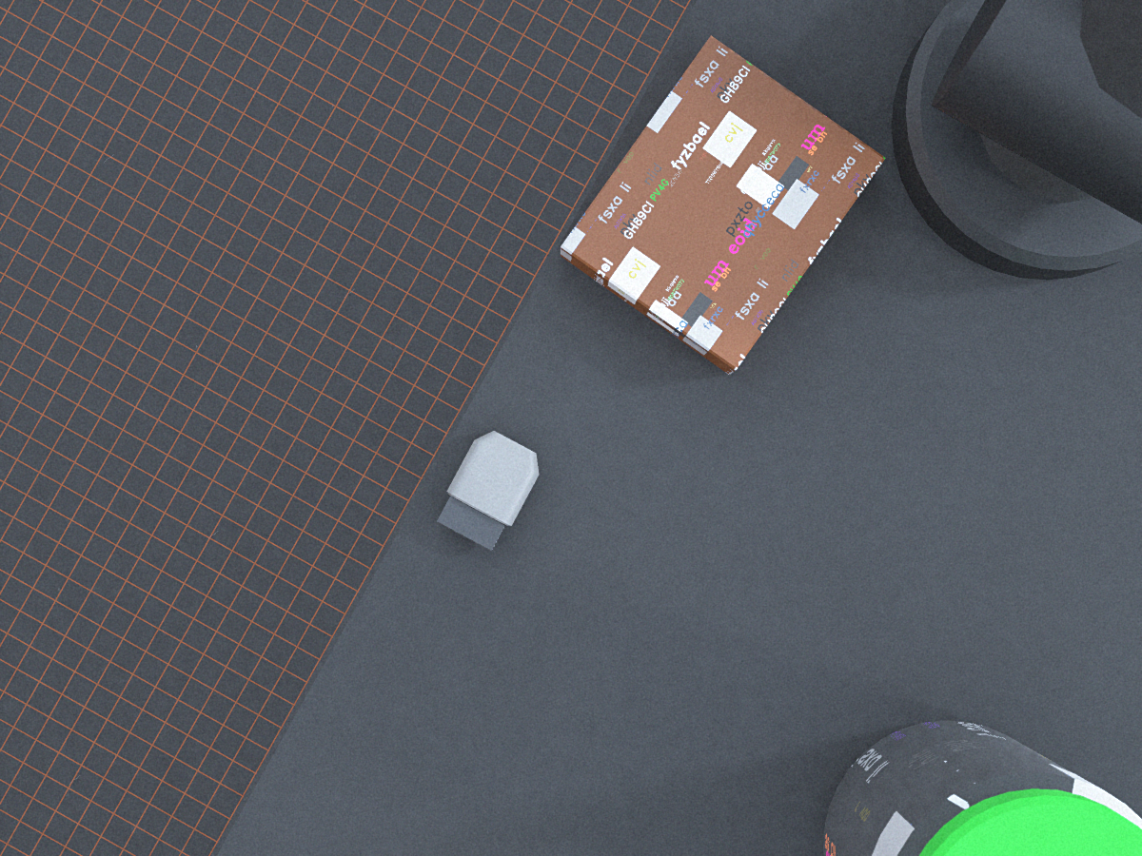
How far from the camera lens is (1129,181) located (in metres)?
0.515

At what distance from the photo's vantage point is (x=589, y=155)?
141.2cm

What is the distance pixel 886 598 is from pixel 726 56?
0.194m

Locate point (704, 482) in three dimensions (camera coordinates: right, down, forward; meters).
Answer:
(0.047, 0.019, 0.634)

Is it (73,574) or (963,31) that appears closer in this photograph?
(963,31)

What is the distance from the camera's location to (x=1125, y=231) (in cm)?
60.2

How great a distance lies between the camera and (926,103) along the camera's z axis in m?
0.603

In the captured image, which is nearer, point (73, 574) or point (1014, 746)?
point (1014, 746)

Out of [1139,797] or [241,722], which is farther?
[241,722]

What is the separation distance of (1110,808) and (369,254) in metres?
0.992

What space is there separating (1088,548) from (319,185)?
893 mm

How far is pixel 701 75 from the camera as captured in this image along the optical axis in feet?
2.011

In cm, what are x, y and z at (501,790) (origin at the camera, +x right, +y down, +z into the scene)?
(-2.4, 12.6, 63.1)

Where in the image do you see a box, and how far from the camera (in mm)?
[720, 205], 611 mm

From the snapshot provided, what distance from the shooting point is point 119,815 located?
4.577ft

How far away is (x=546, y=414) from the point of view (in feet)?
2.083

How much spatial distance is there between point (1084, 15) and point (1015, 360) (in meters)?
0.169

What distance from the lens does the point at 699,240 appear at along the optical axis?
61.1 centimetres
